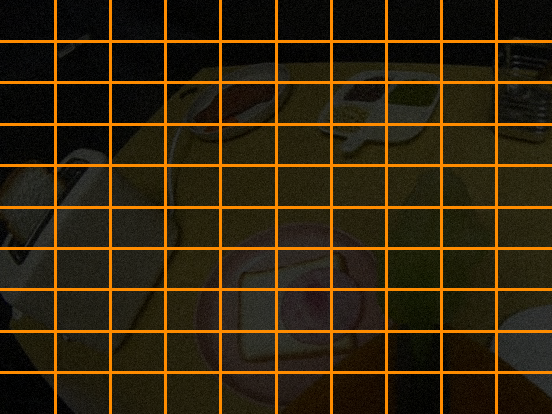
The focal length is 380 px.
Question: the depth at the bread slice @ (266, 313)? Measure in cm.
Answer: ~34.2 cm.

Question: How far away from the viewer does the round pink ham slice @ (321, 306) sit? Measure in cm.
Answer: ~32.1 cm.

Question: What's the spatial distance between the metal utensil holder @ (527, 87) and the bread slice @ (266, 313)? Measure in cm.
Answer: ~37.1 cm.

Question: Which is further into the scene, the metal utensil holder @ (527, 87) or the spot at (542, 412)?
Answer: The metal utensil holder @ (527, 87).

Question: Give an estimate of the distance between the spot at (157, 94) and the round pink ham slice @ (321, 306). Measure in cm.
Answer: ~98.4 cm.

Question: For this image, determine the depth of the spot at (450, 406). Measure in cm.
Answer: ~8.2 cm.

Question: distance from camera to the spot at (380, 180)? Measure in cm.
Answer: ~42.1 cm.

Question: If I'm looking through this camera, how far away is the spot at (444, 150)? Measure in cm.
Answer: ~41.1 cm.

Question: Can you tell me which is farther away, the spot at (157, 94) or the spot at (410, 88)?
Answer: The spot at (157, 94).

